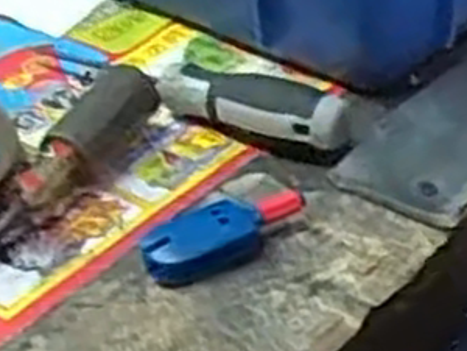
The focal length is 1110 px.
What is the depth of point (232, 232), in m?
0.36
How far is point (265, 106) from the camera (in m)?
0.41
